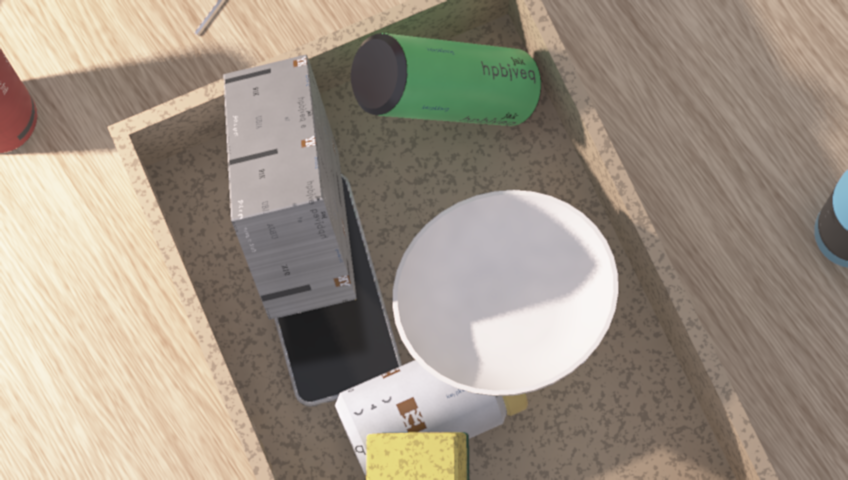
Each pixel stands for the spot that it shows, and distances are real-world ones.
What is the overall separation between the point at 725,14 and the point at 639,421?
30.2cm

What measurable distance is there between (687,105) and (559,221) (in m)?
0.16

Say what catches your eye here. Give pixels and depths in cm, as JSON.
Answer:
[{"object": "bowl", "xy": [505, 293], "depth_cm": 128.5}]

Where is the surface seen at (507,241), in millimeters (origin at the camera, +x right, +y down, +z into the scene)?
(55, 1, 1295)

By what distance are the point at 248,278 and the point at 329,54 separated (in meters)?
0.16

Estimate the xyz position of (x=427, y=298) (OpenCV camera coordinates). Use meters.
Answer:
(0.002, 0.038, 1.281)

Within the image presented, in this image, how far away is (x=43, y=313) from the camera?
1347 mm

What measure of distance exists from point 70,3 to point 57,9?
1.0 centimetres

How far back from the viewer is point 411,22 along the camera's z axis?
1332mm

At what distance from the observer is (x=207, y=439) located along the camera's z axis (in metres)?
1.32

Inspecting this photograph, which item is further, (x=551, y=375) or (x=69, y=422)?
(x=69, y=422)

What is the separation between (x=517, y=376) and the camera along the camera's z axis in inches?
49.23

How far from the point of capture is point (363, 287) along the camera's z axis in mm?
1336

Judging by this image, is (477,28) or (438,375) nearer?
(438,375)

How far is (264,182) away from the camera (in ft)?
3.99

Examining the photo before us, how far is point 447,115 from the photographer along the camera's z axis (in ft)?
4.24

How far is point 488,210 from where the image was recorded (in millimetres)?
1289
